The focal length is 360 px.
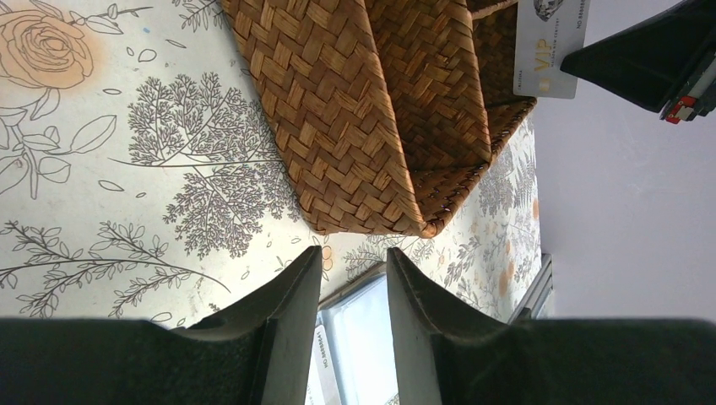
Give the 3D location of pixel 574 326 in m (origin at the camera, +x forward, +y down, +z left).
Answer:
(0.033, 0.011, -0.020)

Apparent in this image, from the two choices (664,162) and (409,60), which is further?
(664,162)

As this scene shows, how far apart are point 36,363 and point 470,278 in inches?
17.03

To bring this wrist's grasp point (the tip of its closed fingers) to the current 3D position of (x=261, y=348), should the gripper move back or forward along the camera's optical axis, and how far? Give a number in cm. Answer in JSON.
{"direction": "back", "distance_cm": 8.8}

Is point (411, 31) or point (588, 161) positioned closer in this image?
point (411, 31)

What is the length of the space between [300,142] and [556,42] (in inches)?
9.62

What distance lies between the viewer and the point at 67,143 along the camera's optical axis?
0.130 m

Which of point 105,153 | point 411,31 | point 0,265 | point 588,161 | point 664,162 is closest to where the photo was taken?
point 0,265

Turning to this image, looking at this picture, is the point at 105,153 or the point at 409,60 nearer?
the point at 105,153

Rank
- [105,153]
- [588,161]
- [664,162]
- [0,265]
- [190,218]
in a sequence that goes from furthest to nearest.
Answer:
[588,161] > [664,162] > [190,218] > [105,153] > [0,265]

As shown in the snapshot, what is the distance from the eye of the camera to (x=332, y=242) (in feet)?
0.788

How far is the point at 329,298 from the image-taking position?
0.777ft

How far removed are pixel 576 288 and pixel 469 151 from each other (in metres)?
0.650

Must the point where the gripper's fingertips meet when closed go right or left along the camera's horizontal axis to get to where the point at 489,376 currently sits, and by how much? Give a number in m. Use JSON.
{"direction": "right", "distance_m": 0.019}

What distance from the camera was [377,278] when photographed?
26.3 centimetres

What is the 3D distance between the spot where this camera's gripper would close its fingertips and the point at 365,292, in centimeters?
10.9

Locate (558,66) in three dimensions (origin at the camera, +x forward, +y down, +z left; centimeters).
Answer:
(30.4, -11.8, -16.8)

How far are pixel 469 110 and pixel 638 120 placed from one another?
534 mm

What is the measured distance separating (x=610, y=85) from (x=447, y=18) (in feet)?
0.515

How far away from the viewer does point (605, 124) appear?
0.624 meters

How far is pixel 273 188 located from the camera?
7.99 inches

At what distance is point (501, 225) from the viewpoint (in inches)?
20.32

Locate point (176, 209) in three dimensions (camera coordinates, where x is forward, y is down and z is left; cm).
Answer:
(16.1, 0.1, 8.2)

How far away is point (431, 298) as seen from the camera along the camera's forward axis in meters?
0.090

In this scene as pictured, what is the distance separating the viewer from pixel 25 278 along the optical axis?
0.122 meters

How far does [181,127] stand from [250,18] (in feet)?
0.195

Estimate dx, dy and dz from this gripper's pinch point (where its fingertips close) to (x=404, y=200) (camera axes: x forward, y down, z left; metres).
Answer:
(0.017, -0.021, -0.023)
